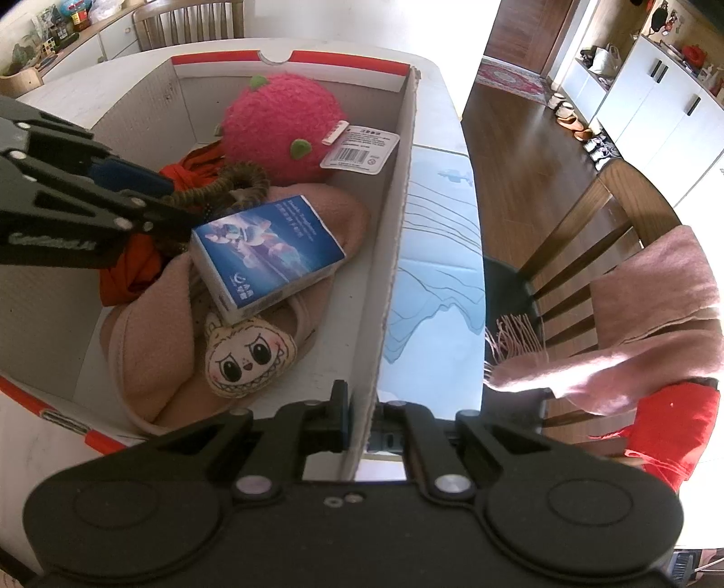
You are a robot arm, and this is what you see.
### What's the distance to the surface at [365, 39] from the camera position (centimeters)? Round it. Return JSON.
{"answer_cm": 92}

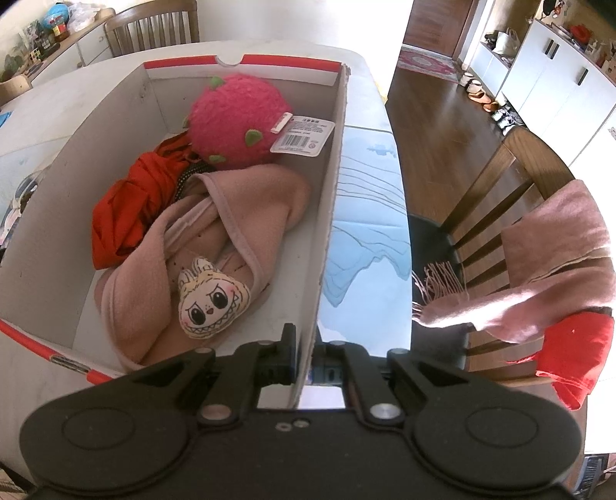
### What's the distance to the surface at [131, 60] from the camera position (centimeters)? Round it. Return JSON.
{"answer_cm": 42}

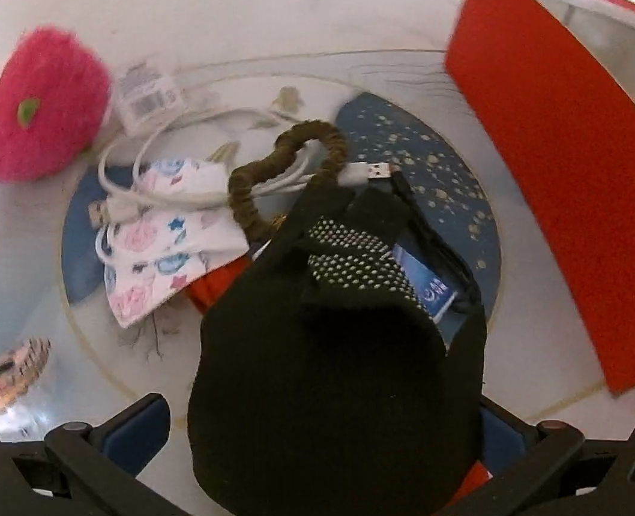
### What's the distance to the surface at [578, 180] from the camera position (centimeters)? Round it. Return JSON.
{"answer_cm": 21}

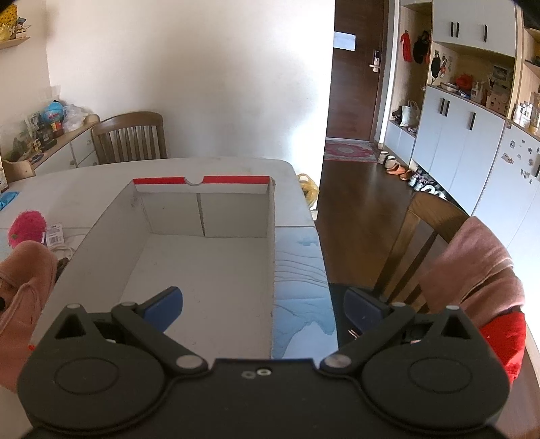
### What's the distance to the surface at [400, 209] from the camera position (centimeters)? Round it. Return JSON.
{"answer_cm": 181}

